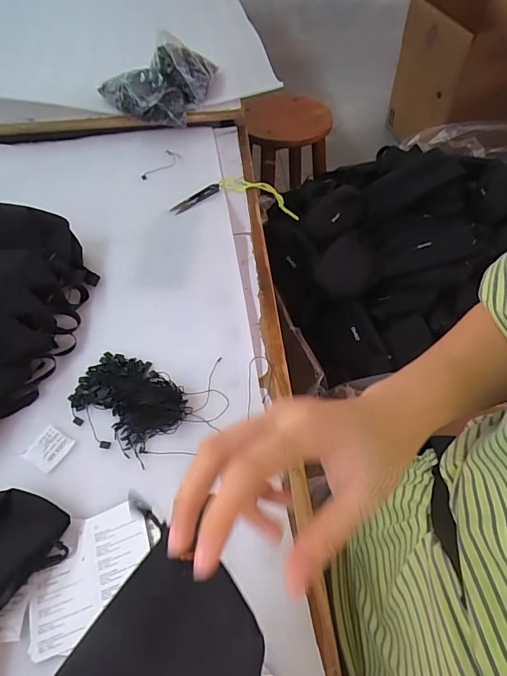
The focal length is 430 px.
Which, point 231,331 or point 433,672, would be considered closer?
point 433,672

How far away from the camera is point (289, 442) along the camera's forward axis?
20.1cm

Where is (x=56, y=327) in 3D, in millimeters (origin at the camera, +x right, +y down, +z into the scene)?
(-238, -13, 515)

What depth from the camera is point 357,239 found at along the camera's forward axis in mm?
869

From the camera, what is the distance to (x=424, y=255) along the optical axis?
85.7 centimetres

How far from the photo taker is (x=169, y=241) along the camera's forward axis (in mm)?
606

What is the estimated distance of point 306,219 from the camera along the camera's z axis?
80.3cm

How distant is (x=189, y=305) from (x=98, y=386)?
0.486ft

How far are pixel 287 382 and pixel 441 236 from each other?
1.908 feet

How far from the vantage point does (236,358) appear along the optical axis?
0.49 m

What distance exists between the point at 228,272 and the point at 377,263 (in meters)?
0.40

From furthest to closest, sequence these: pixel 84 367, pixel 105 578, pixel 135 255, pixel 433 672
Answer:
1. pixel 135 255
2. pixel 84 367
3. pixel 105 578
4. pixel 433 672

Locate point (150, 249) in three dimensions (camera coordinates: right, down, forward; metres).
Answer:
(-0.143, -0.124, 0.594)

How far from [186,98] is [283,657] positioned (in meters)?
0.84

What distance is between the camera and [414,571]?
1.028ft

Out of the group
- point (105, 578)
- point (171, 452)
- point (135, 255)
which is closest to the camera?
point (105, 578)

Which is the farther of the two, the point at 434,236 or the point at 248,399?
the point at 434,236

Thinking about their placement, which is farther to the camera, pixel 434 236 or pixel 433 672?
pixel 434 236

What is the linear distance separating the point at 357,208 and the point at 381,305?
0.20 m

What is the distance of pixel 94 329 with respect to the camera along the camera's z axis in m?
0.52

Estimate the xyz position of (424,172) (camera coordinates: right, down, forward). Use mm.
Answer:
(337, -326, 838)

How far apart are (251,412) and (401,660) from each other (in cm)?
23.9

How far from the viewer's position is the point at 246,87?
1.40 metres
